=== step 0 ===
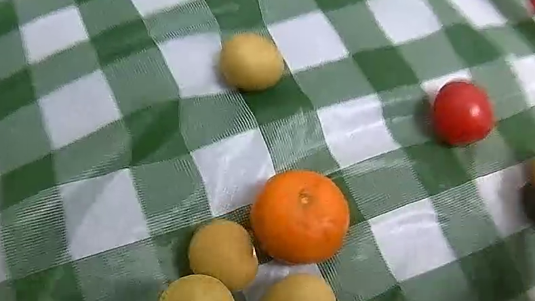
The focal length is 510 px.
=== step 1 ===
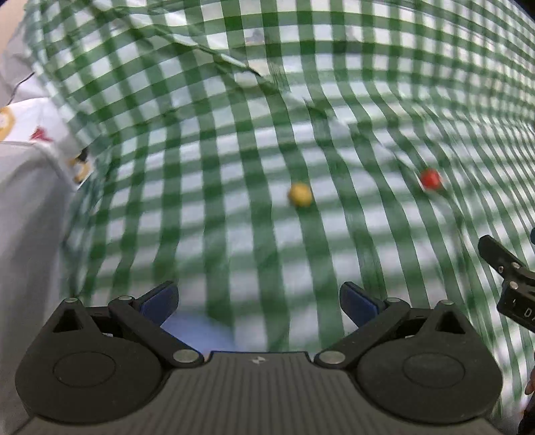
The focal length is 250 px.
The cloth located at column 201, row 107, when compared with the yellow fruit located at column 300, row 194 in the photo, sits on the left.
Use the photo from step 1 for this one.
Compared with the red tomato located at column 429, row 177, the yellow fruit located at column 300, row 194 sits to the left in the photo.
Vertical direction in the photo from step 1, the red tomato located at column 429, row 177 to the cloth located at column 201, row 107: up.
